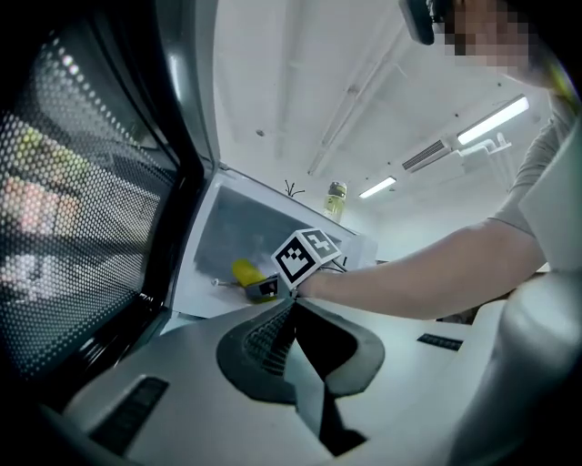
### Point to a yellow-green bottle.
(x=336, y=198)

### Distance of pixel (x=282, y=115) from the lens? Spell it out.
Two hundred forty-eight centimetres

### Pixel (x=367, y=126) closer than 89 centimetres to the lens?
No

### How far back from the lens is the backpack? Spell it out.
Not found

